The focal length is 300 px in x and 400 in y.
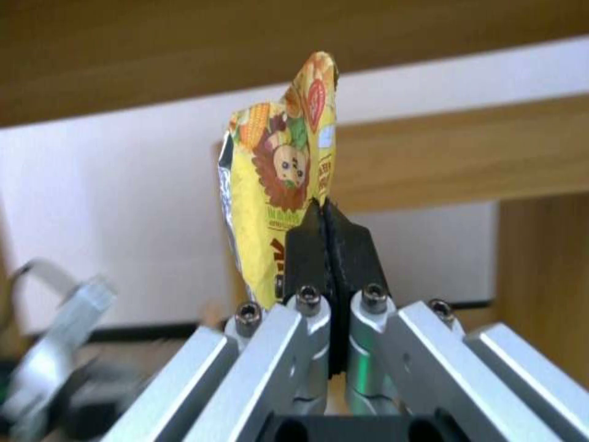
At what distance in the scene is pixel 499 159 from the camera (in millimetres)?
376

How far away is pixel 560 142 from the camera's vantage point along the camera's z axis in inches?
14.34

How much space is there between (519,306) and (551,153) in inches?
16.55

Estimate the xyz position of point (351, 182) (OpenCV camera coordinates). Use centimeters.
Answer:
(7.2, -3.5, 40.0)

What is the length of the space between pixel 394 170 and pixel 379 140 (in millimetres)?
36

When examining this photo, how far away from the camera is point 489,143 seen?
374mm

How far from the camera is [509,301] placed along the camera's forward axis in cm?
70.3

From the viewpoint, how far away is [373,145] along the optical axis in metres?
0.39

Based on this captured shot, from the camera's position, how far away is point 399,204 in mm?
395

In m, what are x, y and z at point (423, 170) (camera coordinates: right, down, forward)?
(0.164, -0.046, 0.389)

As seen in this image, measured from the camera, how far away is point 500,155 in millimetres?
375

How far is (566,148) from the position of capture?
0.36 metres

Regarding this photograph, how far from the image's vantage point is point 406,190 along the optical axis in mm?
394

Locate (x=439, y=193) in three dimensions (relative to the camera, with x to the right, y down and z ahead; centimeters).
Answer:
(18.7, -2.3, 39.1)
